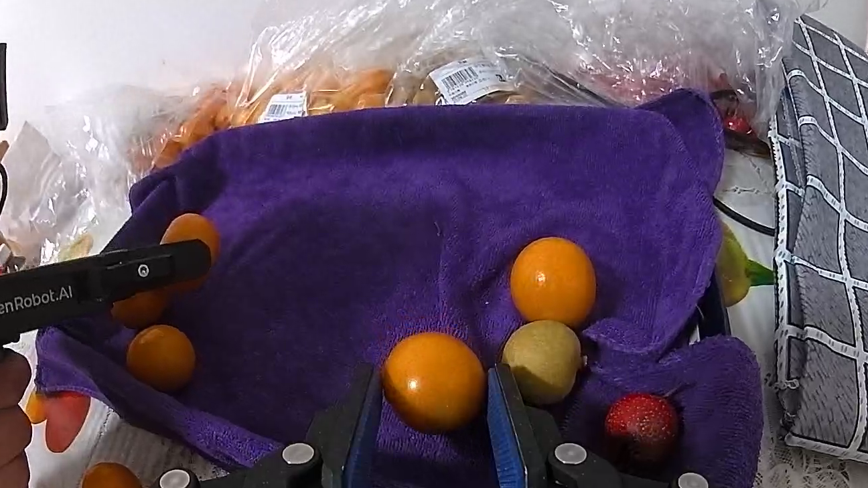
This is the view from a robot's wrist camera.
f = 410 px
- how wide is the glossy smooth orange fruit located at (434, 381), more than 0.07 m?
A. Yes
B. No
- B. No
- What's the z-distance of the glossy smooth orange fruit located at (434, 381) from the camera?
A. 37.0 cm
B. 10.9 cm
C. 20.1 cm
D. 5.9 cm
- B. 10.9 cm
